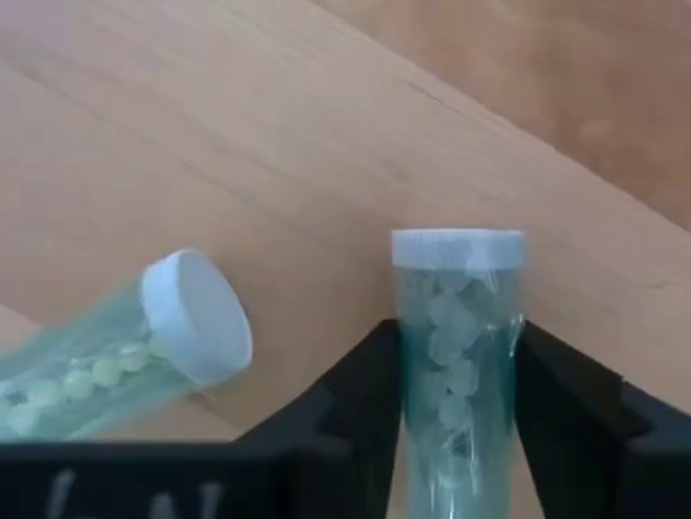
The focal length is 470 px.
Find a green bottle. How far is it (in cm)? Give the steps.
Location: (89, 369)
Edges: (67, 323), (119, 419)
Apparent size = sqrt((119 - 67)^2 + (419 - 323)^2) = 109 px
Real size ≈ 2.2 cm
Distance from the camera = focal length * real size / apparent size = 470 * 2.2 / 109 = 9.5 cm
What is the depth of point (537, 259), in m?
0.105
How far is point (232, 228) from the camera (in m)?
0.102
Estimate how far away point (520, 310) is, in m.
0.103
